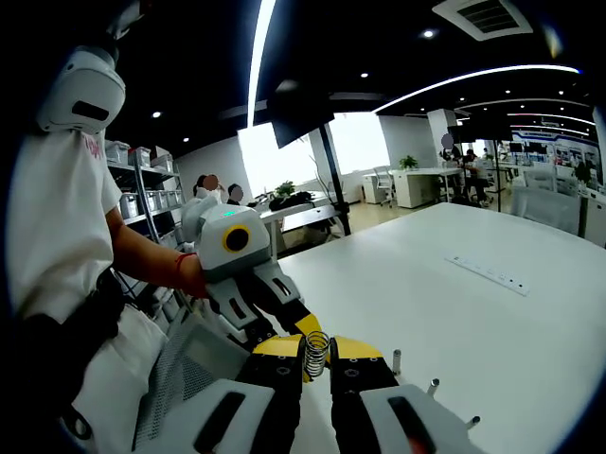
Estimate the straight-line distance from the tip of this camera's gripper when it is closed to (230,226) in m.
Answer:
0.108

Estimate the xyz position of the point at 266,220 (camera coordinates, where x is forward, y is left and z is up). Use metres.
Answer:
(2.149, 0.495, 0.235)

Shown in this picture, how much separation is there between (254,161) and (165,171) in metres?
2.298

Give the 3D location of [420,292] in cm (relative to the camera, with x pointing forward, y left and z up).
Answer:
(41.6, -25.8, -11.9)

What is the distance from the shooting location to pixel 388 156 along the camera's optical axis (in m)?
4.976

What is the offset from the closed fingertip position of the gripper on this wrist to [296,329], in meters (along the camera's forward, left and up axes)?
(0.048, 0.018, -0.019)

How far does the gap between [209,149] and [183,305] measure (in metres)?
3.617

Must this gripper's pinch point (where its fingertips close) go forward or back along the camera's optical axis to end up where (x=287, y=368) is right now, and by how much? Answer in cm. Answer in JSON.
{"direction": "back", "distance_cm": 6.0}

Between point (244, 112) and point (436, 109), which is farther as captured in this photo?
point (436, 109)

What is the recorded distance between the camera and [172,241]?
89.46 inches

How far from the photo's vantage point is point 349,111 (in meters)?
4.432

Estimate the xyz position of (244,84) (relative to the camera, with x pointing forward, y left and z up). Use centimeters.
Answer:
(238.6, 109.2, 257.1)

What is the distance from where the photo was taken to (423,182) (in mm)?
3562

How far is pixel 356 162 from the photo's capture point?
4.851 metres

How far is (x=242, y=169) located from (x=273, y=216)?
8.652 feet

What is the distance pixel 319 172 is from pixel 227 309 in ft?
14.558

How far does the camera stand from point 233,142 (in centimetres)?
392.2

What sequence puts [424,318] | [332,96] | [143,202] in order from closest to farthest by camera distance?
1. [424,318]
2. [143,202]
3. [332,96]

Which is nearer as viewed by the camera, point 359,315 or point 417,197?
point 359,315

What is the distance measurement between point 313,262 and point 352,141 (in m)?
4.914

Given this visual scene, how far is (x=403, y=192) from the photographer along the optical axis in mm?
3679

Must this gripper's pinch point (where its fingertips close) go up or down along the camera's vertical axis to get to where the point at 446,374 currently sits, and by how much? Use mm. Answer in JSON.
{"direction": "down", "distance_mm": 143}

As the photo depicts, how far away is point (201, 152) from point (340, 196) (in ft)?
14.004

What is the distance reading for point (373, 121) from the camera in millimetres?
4649

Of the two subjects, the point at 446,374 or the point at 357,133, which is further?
the point at 357,133

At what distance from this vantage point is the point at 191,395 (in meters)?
0.194

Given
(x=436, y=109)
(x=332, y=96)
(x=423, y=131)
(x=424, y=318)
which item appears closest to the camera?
(x=424, y=318)
